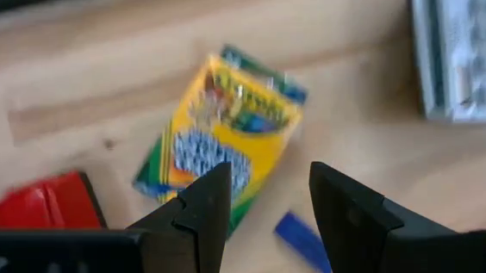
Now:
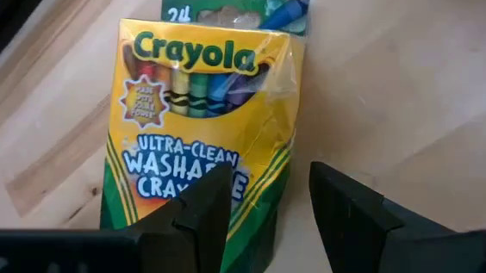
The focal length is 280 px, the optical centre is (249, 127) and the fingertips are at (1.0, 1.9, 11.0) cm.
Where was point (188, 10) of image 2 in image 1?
[239, 60]
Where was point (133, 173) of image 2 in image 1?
[177, 150]
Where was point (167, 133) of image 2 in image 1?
[211, 132]
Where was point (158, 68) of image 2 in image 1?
[224, 92]
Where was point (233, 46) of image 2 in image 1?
[272, 103]
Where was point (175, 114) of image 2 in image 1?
[223, 123]
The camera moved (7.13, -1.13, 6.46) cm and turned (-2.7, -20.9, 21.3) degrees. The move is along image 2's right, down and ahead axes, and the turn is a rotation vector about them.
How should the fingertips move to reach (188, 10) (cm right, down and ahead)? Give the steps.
In image 1: (239, 60)
Lens distortion: small
With the camera's turn undone = (239, 60) rotated by (2.7, 20.9, -21.3) degrees = (314, 32)
Parallax in x = 314 - 188 = 126 px
Pixels from centre = 314 - 249 = 65 px
Depth = (focal length × move right - pixels from centre × move ahead) / parallax = (280 × 7.13 - 65 × 6.46) / 126 = (1996.4 - 419.9) / 126 = 1576.5 / 126 = 12.5 cm
Right of the camera = (x - centre x) × depth / focal length = (188 - 249) × 12.5 / 280 = -2.7 cm
Down from the camera = (y - centre y) × depth / focal length = (10 - 127) × 12.5 / 280 = -5.2 cm
Offset = (right, down, depth) - fingertips = (-2.7, -5.2, 12.5) - (1.0, 1.9, 11.0) = (-3.7, -7.1, 1.5) cm
Would closing now pinch that exact spot? no
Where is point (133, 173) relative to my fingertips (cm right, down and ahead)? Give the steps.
In image 1: (177, 150)
Lens distortion: small
With the camera's turn undone = (177, 150) rotated by (2.7, 20.9, -21.3) degrees = (289, 142)
Parallax in x = 289 - 133 = 156 px
Pixels from centre = 289 - 249 = 40 px
Depth = (focal length × move right - pixels from centre × move ahead) / parallax = (280 × 7.13 - 40 × 6.46) / 156 = (1996.4 - 258.4) / 156 = 1738 / 156 = 11.1 cm
Right of the camera = (x - centre x) × depth / focal length = (133 - 249) × 11.1 / 280 = -4.6 cm
Down from the camera = (y - centre y) × depth / focal length = (173 - 127) × 11.1 / 280 = 1.8 cm
Offset = (right, down, depth) - fingertips = (-4.6, 1.8, 11.1) - (1.0, 1.9, 11.0) = (-5.6, -0.1, 0.1) cm
Would closing now pinch that exact spot? no
